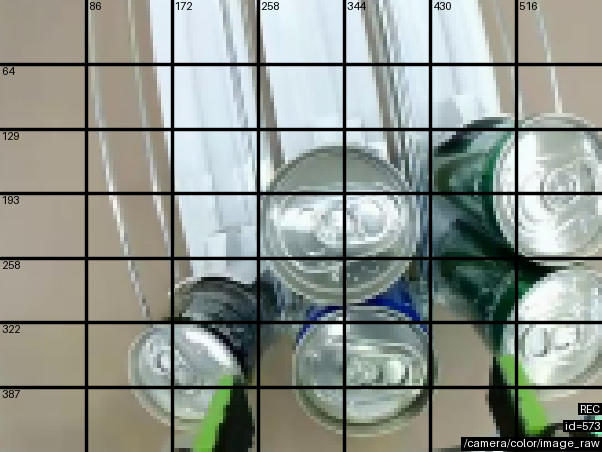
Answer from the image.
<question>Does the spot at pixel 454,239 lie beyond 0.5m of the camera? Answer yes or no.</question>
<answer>no</answer>
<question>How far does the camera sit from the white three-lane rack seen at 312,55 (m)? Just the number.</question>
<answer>0.260</answer>
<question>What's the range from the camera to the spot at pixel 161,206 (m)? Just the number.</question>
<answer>0.290</answer>
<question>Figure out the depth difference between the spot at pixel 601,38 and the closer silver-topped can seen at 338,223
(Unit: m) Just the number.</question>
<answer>0.104</answer>
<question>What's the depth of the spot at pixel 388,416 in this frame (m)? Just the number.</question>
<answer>0.148</answer>
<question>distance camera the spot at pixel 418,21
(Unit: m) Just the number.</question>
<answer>0.250</answer>
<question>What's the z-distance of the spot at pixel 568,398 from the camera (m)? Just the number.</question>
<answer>0.283</answer>
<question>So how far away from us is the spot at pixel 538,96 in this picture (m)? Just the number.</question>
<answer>0.253</answer>
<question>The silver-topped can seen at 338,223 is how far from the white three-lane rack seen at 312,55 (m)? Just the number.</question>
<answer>0.162</answer>
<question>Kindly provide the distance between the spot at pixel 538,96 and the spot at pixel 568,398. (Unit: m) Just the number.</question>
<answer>0.231</answer>
